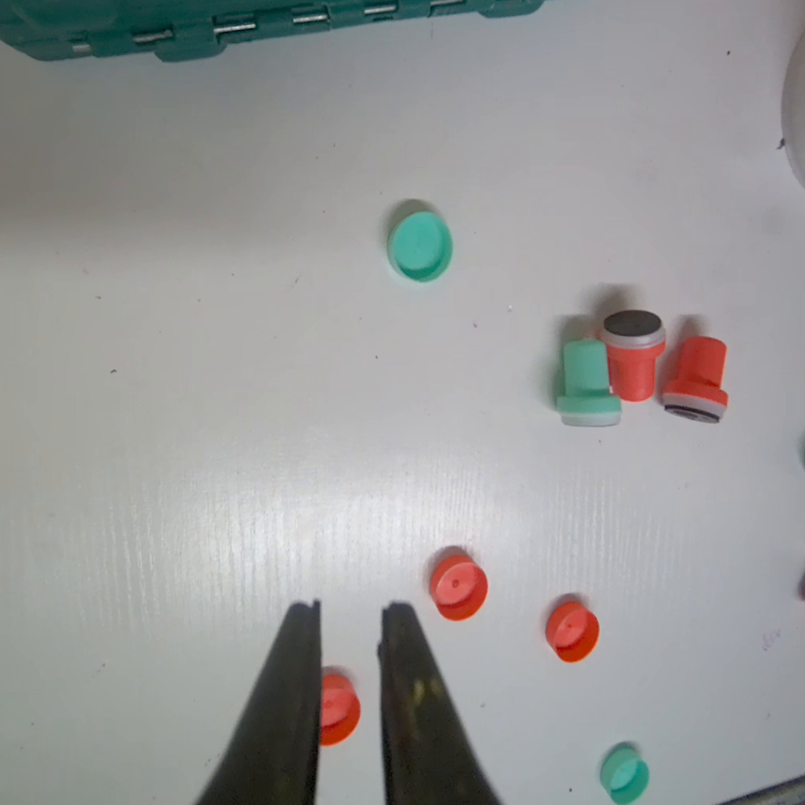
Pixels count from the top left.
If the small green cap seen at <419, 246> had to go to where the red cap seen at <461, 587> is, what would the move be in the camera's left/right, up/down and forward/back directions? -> Right by 23mm, then down by 145mm, then forward by 28mm
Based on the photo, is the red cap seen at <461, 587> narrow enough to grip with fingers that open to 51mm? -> Yes
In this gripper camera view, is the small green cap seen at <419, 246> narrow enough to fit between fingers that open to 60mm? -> Yes
